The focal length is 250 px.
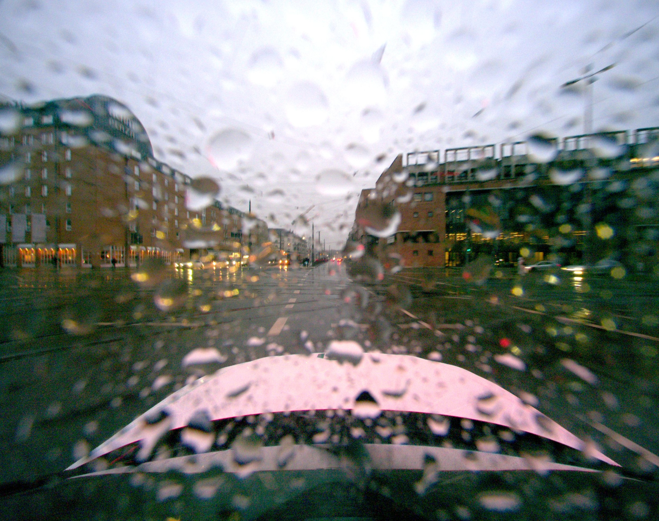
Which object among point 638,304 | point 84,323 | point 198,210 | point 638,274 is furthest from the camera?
point 198,210

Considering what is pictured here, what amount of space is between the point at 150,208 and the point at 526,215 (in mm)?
66454

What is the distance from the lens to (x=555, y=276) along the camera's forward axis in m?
19.8

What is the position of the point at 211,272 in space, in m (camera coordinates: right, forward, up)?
(-19.05, 38.36, -2.01)

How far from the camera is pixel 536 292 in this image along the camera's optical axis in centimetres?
1090

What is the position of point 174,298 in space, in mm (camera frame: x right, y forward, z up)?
(-6344, 9785, -1558)

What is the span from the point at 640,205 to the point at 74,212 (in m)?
84.8

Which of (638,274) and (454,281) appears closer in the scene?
(454,281)

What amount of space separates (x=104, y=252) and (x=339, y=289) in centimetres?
4762

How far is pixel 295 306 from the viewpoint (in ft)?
27.0

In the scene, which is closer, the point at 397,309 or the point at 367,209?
the point at 397,309

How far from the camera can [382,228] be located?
5878 cm

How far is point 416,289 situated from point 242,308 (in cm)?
829

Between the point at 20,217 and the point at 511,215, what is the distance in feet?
234

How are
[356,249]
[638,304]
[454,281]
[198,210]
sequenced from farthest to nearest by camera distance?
1. [198,210]
2. [356,249]
3. [454,281]
4. [638,304]

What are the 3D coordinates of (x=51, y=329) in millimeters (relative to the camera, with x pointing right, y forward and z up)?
(-6310, 5507, -1550)

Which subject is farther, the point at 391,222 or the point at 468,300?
the point at 391,222

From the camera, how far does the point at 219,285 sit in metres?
38.7

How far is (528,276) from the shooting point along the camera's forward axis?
18288 mm

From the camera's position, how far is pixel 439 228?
42.0 m

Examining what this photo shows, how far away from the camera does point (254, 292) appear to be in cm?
1162

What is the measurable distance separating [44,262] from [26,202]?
10.4 m

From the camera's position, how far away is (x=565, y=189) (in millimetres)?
35040
